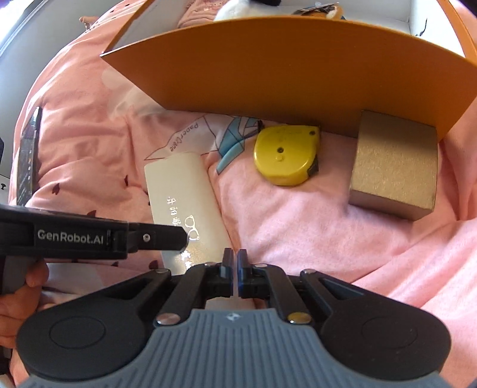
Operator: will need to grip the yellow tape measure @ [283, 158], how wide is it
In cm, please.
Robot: Around 5.1 cm across.
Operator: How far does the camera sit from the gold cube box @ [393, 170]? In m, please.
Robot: I'd say 0.108 m.
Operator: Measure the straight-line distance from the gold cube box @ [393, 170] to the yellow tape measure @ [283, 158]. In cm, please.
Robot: Somewhere around 8.3 cm.
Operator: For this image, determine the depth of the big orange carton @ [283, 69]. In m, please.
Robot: 0.120 m or so.
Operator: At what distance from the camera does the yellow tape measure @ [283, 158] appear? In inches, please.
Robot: About 6.6 in.
